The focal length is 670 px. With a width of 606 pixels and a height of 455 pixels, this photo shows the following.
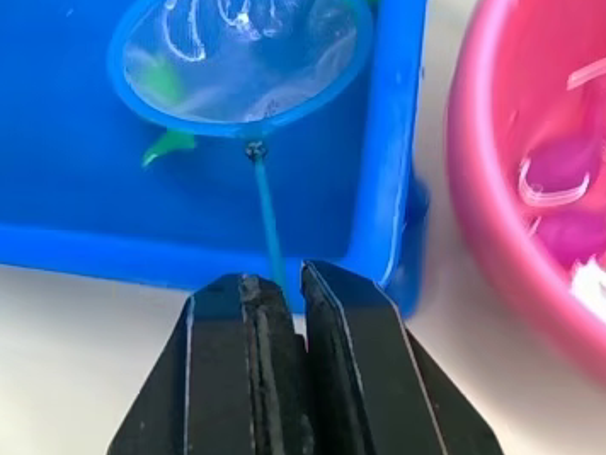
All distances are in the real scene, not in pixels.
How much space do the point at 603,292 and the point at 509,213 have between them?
8.2 cm

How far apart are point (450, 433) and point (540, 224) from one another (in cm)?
14.8

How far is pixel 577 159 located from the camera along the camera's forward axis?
0.655 feet

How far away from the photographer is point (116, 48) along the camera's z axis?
199 millimetres

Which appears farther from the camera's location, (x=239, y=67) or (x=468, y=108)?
(x=239, y=67)

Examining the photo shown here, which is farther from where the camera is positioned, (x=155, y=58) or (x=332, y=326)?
(x=155, y=58)

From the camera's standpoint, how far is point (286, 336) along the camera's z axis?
0.074m

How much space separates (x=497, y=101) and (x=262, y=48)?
0.255 feet

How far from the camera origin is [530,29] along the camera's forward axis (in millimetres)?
157

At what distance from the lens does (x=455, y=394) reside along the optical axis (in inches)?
2.59

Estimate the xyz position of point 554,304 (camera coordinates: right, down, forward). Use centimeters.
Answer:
(4.6, 1.4, 12.6)

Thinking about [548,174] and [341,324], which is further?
[548,174]

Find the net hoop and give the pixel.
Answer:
(240, 40)

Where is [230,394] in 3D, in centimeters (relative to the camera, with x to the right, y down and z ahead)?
(-0.7, 1.6, 6.2)

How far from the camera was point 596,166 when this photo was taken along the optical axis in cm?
20.0

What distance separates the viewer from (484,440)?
0.062 meters

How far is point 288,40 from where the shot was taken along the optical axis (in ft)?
0.637
